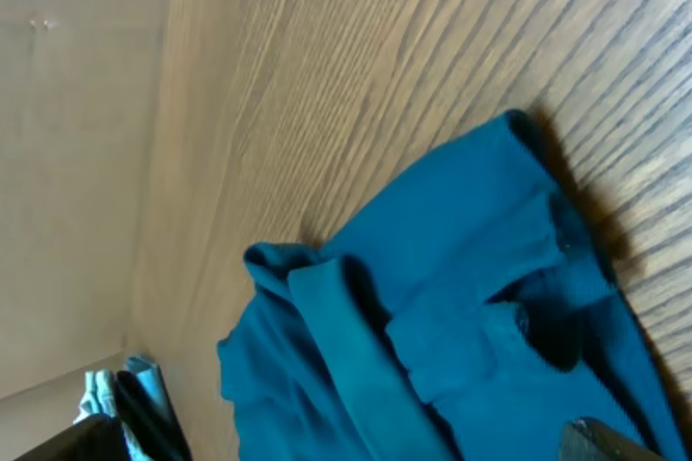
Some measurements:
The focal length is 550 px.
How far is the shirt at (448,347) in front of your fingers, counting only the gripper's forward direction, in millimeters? 135
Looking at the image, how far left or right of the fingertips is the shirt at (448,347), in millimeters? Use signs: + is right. 47
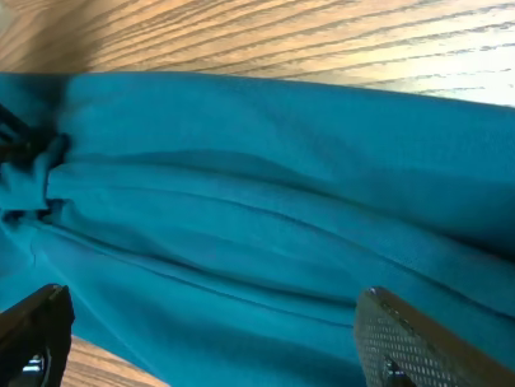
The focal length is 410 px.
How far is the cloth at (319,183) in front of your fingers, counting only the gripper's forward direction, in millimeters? 123
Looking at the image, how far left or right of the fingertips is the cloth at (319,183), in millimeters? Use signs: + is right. 56
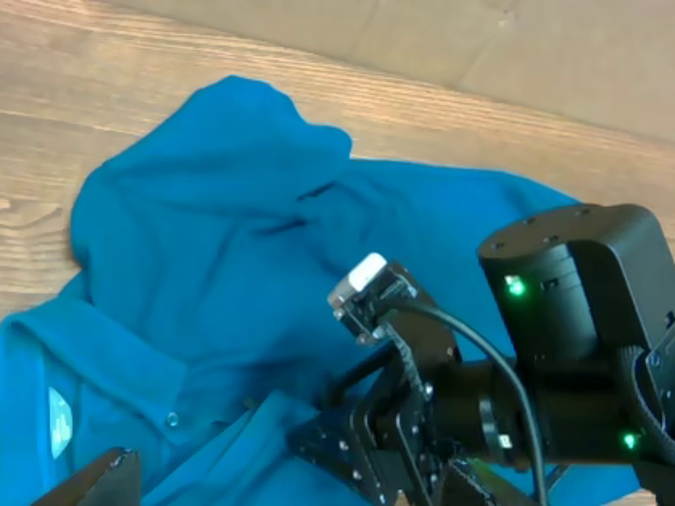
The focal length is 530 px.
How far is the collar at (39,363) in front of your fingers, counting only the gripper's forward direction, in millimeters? 239
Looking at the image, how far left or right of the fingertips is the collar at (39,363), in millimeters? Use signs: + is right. -183
